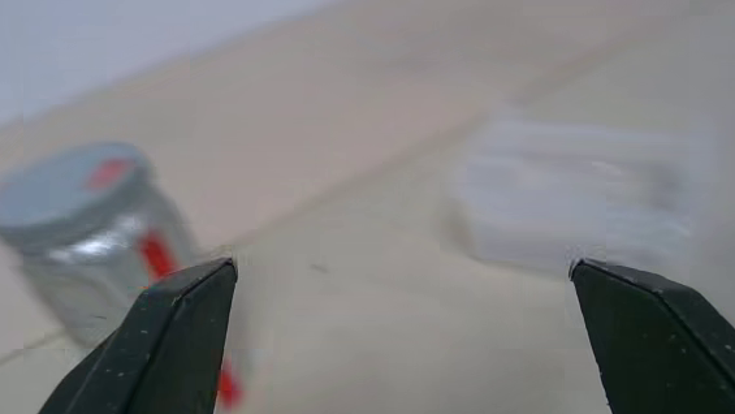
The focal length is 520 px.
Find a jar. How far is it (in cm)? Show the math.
Location: (96, 245)
Endpoints: (26, 279), (154, 183)
Size in the image = sqrt((154 - 26)^2 + (279 - 183)^2) = 160 px
Physical size: about 5.0 cm
Depth = focal length * physical size / size in the image = 520 * 5.0 / 160 = 16.2 cm
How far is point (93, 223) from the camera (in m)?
0.16
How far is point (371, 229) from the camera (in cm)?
28.1
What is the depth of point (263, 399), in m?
0.21
